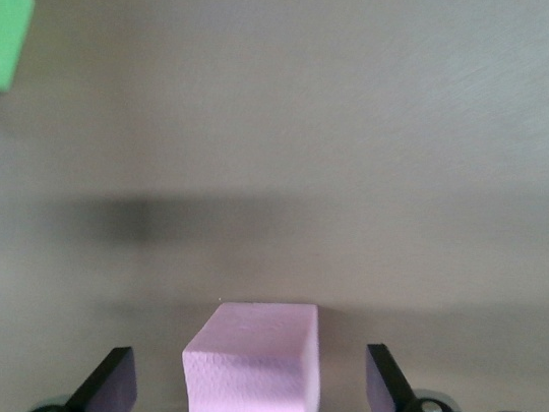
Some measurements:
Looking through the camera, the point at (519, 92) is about 20 cm away.
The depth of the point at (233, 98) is 23 cm.
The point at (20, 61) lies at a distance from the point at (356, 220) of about 24 cm.
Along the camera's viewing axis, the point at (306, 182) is 23 cm out.
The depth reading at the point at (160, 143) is 25 cm.
